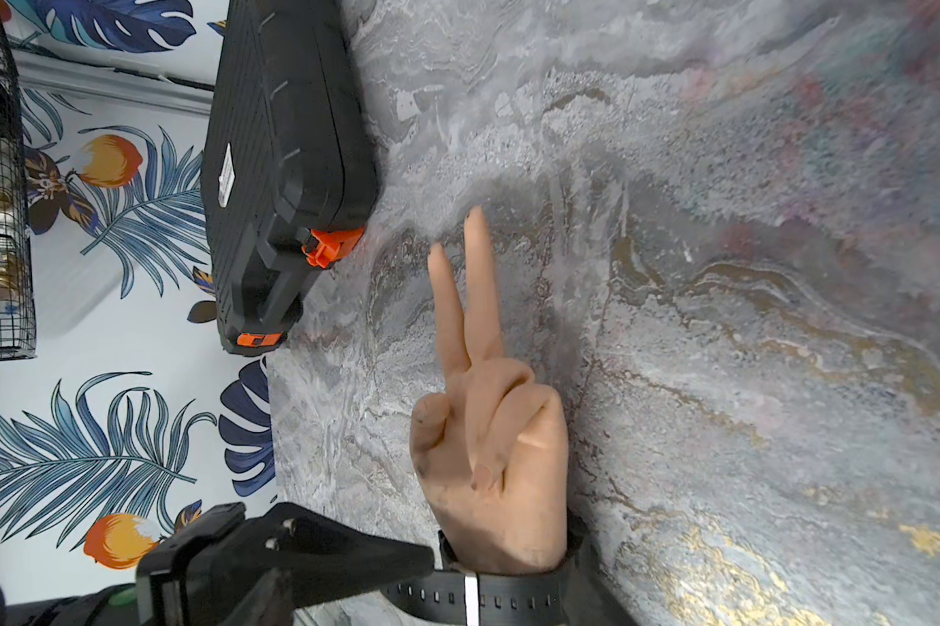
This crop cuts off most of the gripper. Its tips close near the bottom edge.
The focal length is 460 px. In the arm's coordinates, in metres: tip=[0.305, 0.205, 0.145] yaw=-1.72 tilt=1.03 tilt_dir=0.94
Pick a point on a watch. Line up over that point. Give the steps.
Watch: at (449, 597)
Spot straight below the gripper: (735, 475)
Error right in the image ≈ -0.081 m
Error up in the image ≈ -0.061 m
Image right, in the arm's axes = (cos(yaw), sin(yaw)) = (cos(-1.72), sin(-1.72)) = (-0.149, -0.989)
Image up, in the arm's axes = (-sin(yaw), cos(yaw)) = (0.989, -0.149)
Move = error right × image right + error up × image up = -0.081 × (-0.149, -0.989) + (-0.061) × (0.989, -0.149) = (-0.048, 0.089) m
New position = tip + move = (0.305, 0.205) + (-0.048, 0.089) = (0.257, 0.294) m
Distance to move = √((-0.048)² + 0.089²) = 0.101 m
Lined up already (within 0.02 m)? 0.101 ≥ 0.02, so no
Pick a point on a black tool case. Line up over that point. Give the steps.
Black tool case: at (290, 180)
Spot straight below the gripper: (735, 475)
Error right in the image ≈ -0.275 m
Error up in the image ≈ 0.148 m
Image right, in the arm's axes = (cos(yaw), sin(yaw)) = (cos(-1.72), sin(-1.72)) = (-0.149, -0.989)
Image up, in the arm's axes = (-sin(yaw), cos(yaw)) = (0.989, -0.149)
Move = error right × image right + error up × image up = -0.275 × (-0.149, -0.989) + 0.148 × (0.989, -0.149) = (0.187, 0.250) m
New position = tip + move = (0.305, 0.205) + (0.187, 0.250) = (0.492, 0.455) m
Distance to move = √(0.187² + 0.250²) = 0.312 m
Lined up already (within 0.02 m)? 0.312 ≥ 0.02, so no
